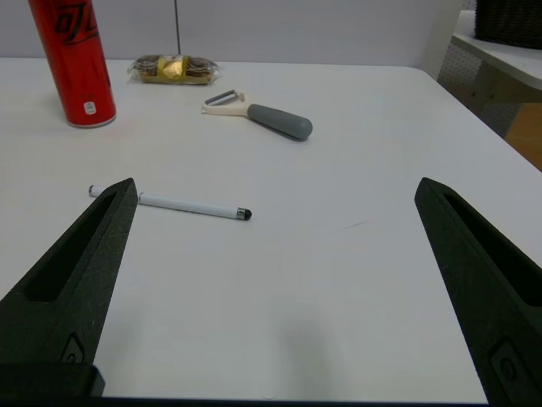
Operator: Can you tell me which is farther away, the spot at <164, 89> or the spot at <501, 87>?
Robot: spot at <501, 87>
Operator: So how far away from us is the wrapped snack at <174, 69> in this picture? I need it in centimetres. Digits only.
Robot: 50.1
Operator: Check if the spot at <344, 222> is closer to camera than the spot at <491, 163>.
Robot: Yes.
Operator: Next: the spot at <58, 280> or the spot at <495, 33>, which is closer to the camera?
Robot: spot at <58, 280>
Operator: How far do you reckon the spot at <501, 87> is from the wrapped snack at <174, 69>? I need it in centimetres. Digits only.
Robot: 69.6
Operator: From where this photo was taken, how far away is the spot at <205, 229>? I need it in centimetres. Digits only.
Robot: 27.7
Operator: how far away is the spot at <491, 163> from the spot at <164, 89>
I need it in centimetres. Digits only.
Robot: 40.7
